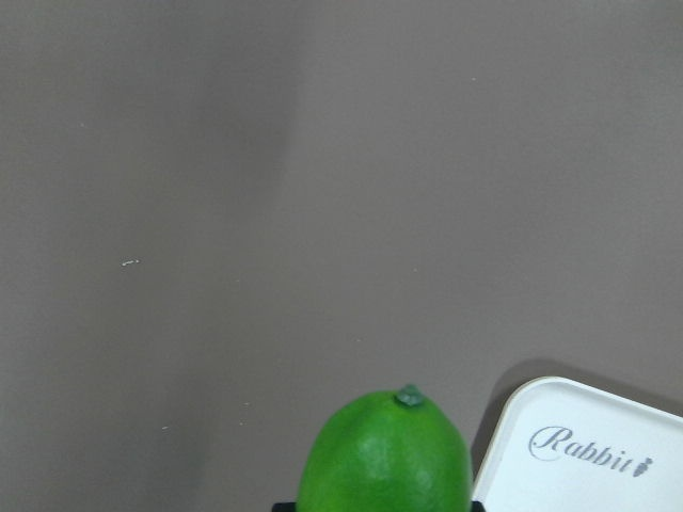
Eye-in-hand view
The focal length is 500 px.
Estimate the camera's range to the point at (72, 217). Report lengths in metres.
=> About 0.337 metres.
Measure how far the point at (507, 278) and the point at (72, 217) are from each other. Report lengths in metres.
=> About 0.299 metres.
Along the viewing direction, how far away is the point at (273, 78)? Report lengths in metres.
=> About 0.327 metres.
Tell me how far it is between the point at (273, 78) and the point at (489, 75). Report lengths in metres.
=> About 0.142 metres.
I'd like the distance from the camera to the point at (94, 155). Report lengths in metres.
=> About 0.333 metres.
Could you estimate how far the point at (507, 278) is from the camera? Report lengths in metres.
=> About 0.339 metres.
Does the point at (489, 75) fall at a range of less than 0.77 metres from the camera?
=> Yes.
